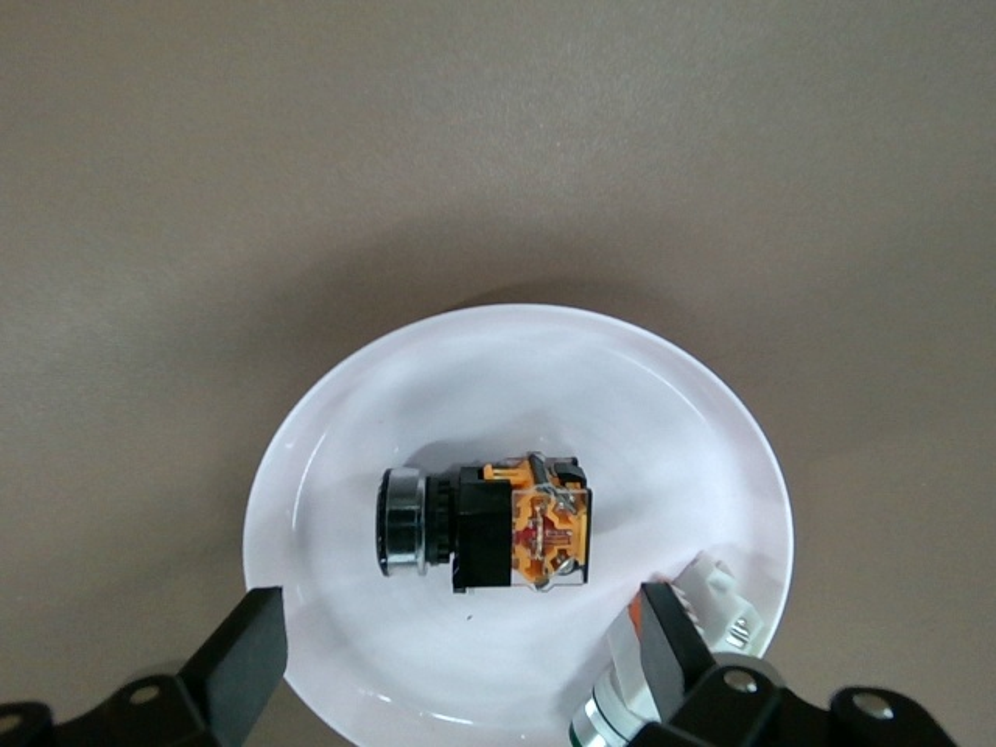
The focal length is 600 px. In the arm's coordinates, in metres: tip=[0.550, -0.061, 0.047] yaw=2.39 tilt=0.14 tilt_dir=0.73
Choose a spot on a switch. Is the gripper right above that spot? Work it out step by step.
Switch: at (486, 525)
Going straight down, the gripper lands at: (467, 544)
Gap right in the image: about 0.007 m
Gap up in the image: about 0.006 m
Image right, in the arm's axes = (cos(yaw), sin(yaw)) = (cos(2.39), sin(2.39)) = (-0.731, 0.683)
Image up, in the arm's axes = (-sin(yaw), cos(yaw)) = (-0.683, -0.731)
Move = gap right * image right + gap up * image up = 0.007 * (-0.731, 0.683) + 0.006 * (-0.683, -0.731) = (-0.009, 0.000) m
New position = tip + move = (0.550, -0.061) + (-0.009, 0.000) = (0.541, -0.061) m
Distance to move = sqrt((-0.009)^2 + 0.000^2) = 0.009 m
Lined up (within 0.02 m)? 0.009 < 0.02, so yes
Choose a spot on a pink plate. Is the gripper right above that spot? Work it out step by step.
Pink plate: at (515, 368)
Going straight down, the gripper lands at: (467, 544)
Gap right in the image: about 0.017 m
Gap up in the image: about 0.050 m
Image right, in the arm's axes = (cos(yaw), sin(yaw)) = (cos(2.39), sin(2.39)) = (-0.731, 0.683)
Image up, in the arm's axes = (-sin(yaw), cos(yaw)) = (-0.683, -0.731)
Move = gap right * image right + gap up * image up = 0.017 * (-0.731, 0.683) + 0.050 * (-0.683, -0.731) = (-0.047, -0.025) m
New position = tip + move = (0.550, -0.061) + (-0.047, -0.025) = (0.503, -0.086) m
Distance to move = sqrt((-0.047)^2 + (-0.025)^2) = 0.053 m
Lined up (within 0.02 m)? 0.053 >= 0.02, so no
